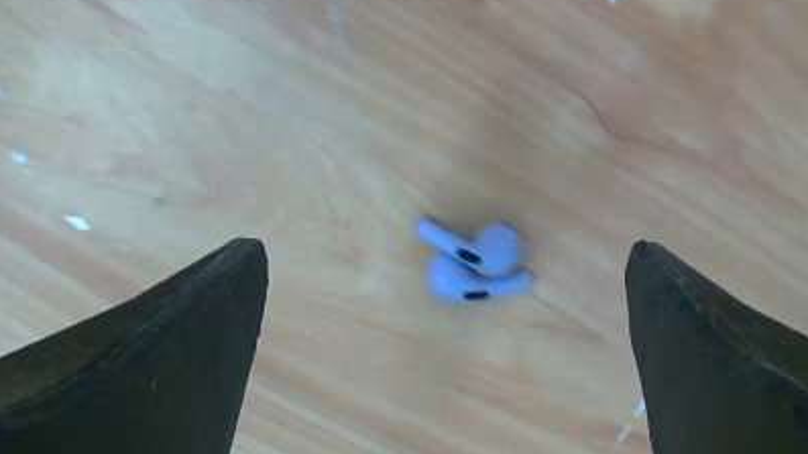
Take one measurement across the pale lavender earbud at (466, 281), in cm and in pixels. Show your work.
Physical span ≈ 3.2 cm
Edge pixels: (427, 273), (525, 293)
Span in the image = √((525 − 427)² + (293 − 273)²) = 100 px
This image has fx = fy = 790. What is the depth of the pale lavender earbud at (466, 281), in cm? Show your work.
Depth = focal length × physical span / span in the image = 790 × 3.2 / 100 = 25.3 cm
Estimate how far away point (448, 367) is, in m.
0.259
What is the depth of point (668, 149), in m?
0.253
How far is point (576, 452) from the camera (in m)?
0.266
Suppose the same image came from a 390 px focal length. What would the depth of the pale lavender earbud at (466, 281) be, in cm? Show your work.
Depth = focal length × physical span / span in the image = 390 × 3.2 / 100 = 12.5 cm
